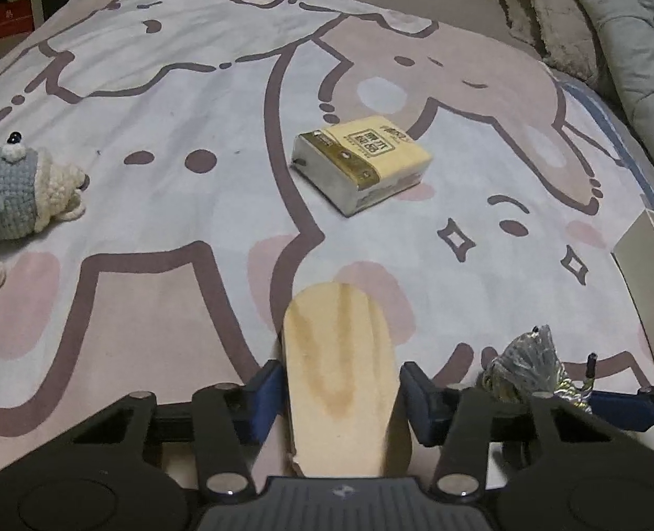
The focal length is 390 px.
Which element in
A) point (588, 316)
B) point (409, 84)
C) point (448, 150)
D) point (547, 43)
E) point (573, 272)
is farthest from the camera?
point (547, 43)

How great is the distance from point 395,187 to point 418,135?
81mm

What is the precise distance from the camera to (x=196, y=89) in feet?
0.91

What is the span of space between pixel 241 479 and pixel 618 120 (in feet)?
2.55

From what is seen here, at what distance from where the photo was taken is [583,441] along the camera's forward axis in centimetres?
7.0

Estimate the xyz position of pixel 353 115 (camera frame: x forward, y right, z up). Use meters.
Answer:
(0.288, 0.020, 0.116)

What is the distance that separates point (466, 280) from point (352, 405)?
0.12 metres

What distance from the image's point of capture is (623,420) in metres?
0.14

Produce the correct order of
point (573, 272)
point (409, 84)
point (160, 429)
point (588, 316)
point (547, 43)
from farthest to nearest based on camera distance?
point (547, 43) > point (409, 84) > point (573, 272) > point (588, 316) > point (160, 429)

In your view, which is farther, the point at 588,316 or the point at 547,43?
the point at 547,43

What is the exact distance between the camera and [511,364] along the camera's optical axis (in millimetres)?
145

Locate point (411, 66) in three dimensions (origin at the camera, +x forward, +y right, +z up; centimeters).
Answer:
(36.9, 8.7, 21.1)

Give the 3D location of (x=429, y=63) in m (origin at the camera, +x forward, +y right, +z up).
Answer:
(0.387, 0.112, 0.228)

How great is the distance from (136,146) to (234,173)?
2.90 inches

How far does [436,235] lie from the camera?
23.3 centimetres

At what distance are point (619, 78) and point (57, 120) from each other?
80.9cm

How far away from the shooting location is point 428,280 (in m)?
0.21

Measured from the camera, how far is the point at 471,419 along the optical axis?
83 mm

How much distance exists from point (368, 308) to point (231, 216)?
0.09 m

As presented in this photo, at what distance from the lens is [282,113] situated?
27.2 centimetres

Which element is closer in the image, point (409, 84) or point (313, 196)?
point (313, 196)

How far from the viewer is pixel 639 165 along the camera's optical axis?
15.25 inches
